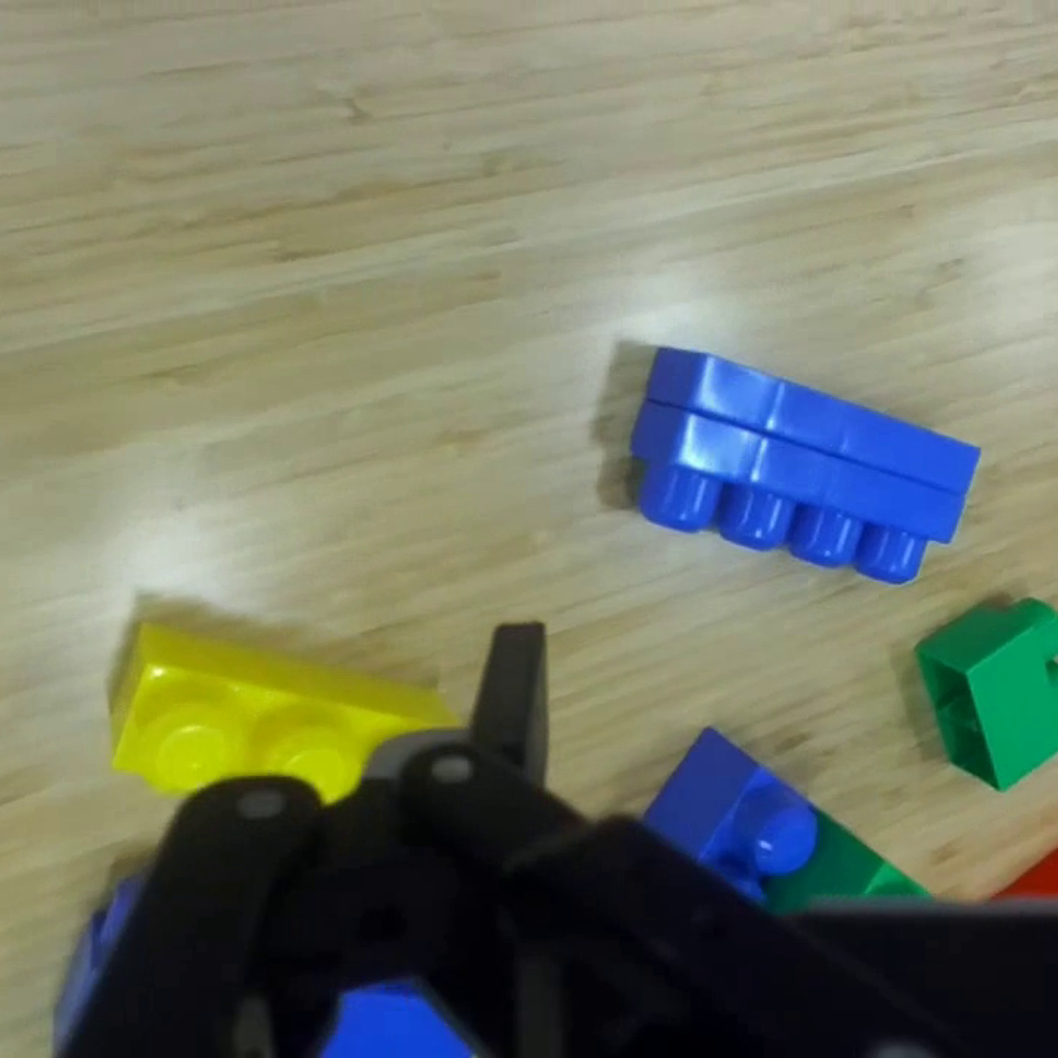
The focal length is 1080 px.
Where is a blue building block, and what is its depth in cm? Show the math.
Location: (725, 813)
Opposite edges: (674, 772), (800, 866)
Size in the image = sqrt((800 - 674)^2 + (866 - 772)^2) = 157 px
True size: about 5.9 cm
Depth = focal length * true size / size in the image = 1080 * 5.9 / 157 = 40.6 cm
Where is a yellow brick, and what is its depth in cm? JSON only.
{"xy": [228, 710], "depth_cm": 29.4}
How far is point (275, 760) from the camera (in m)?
0.297
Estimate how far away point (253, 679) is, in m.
0.307
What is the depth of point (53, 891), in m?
0.329
